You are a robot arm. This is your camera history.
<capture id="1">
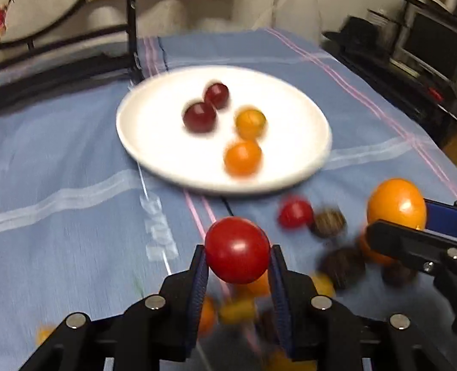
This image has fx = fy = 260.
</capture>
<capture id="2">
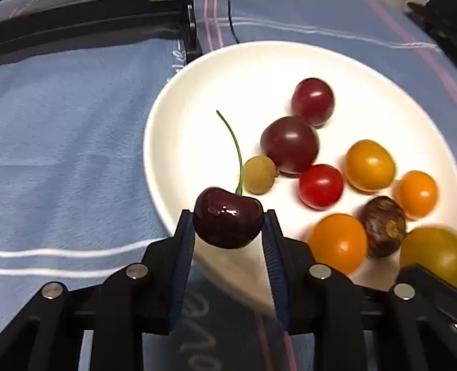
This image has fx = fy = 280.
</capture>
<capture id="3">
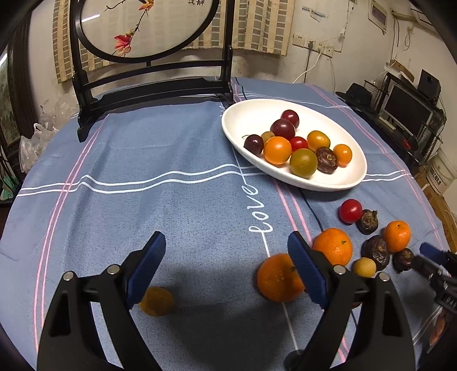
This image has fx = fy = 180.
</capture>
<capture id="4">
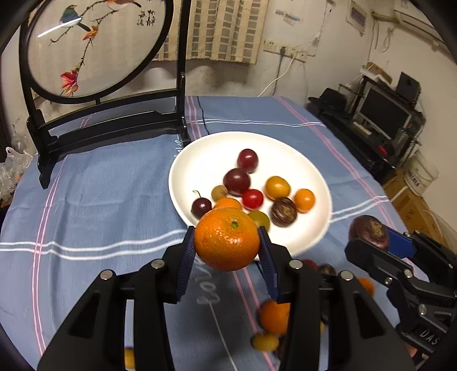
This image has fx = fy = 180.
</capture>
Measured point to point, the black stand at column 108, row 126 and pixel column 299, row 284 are 0.39 m apart.
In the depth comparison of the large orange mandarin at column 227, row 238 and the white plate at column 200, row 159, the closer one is the large orange mandarin.
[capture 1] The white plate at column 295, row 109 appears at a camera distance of 0.35 m.
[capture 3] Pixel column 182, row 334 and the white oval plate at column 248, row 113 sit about 0.34 m from each other.
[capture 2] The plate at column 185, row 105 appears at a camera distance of 0.21 m.
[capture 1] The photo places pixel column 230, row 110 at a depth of 0.35 m.
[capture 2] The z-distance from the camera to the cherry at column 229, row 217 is 0.11 m.
